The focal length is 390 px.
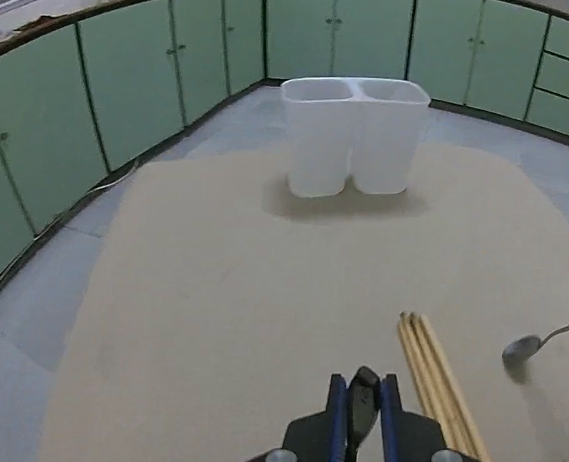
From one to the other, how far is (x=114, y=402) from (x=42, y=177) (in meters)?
1.318

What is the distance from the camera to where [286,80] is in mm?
2472

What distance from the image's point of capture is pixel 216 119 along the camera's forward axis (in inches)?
82.47

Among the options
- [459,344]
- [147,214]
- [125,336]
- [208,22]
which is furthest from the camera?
[208,22]

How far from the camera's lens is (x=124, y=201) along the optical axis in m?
0.485

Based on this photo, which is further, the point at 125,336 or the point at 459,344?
the point at 125,336

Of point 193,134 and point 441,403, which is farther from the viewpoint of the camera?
point 193,134

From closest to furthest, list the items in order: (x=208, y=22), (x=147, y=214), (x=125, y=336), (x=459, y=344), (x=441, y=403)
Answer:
1. (x=441, y=403)
2. (x=459, y=344)
3. (x=125, y=336)
4. (x=147, y=214)
5. (x=208, y=22)

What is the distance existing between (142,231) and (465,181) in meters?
0.405

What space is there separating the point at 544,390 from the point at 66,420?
0.380 metres

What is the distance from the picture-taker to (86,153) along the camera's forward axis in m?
1.427

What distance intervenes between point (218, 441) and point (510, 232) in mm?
364

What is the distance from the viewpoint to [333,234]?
390mm

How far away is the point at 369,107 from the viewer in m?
0.367

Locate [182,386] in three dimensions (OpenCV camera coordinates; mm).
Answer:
(-81, 112, 267)

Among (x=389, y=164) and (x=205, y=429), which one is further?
(x=389, y=164)

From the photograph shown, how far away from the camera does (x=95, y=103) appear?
1.386 m

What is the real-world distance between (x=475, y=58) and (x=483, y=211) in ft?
6.179

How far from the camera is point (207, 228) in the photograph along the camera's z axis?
41.7cm

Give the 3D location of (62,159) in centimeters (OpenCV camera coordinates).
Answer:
(-87.7, -30.6, 131.9)

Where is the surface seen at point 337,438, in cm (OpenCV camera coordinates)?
(1.1, 4.7, 7.9)

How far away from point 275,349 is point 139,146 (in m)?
1.626

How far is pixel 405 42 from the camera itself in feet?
6.476
